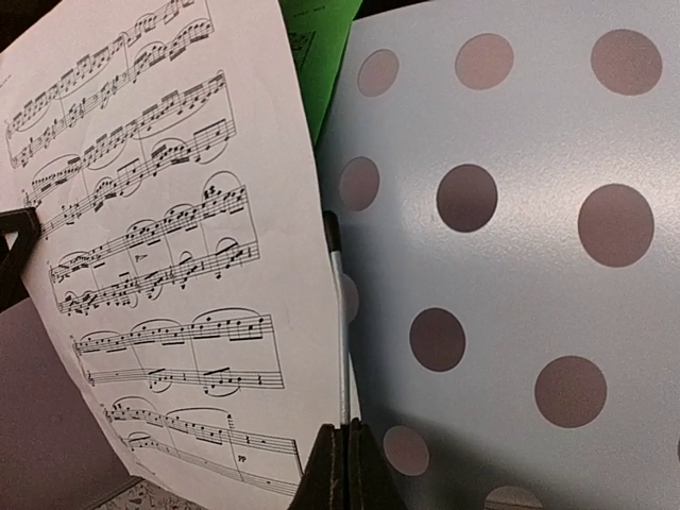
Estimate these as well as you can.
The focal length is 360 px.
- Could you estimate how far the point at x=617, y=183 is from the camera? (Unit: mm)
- Approximately 66 mm
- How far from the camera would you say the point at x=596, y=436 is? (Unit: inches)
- Approximately 2.6 in
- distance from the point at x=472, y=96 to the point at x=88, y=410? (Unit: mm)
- Approximately 887 mm
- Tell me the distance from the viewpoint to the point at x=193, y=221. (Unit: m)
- Approximately 0.129 m
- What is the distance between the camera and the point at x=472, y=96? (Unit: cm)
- Approximately 9.5 cm
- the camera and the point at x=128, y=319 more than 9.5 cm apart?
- Yes
